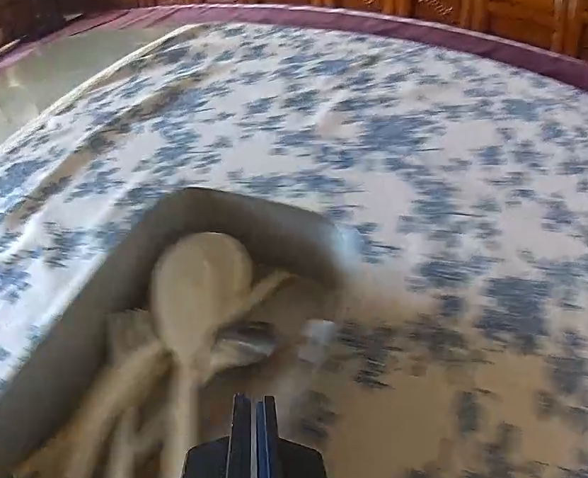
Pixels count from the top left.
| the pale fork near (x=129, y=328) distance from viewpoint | 8.8 in. |
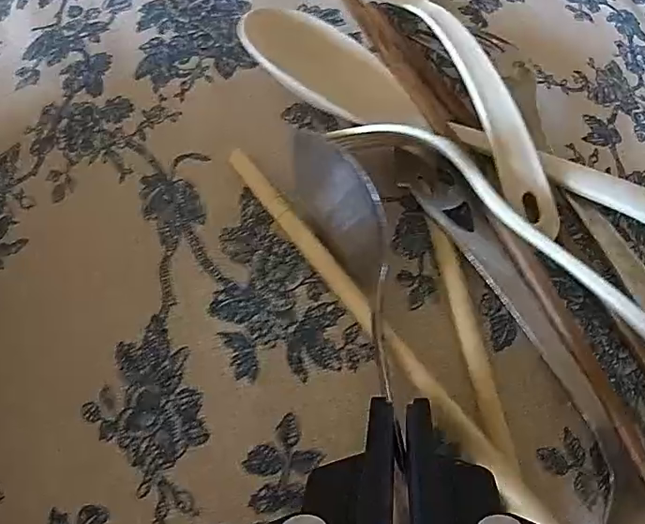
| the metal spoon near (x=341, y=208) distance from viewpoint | 6.2 in. |
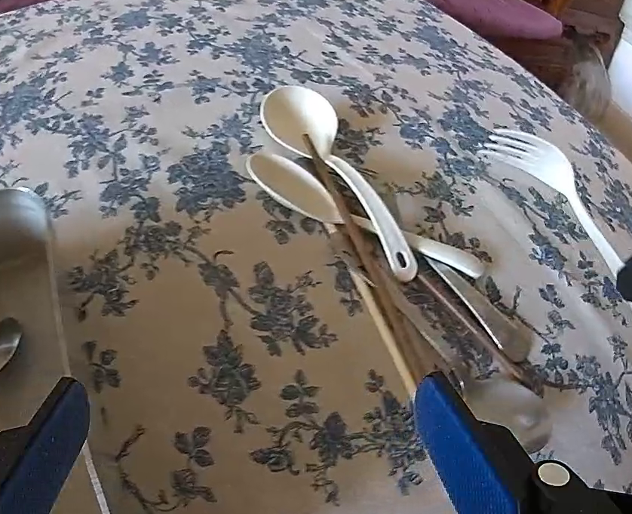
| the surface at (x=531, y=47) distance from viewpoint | 40.2 in. |
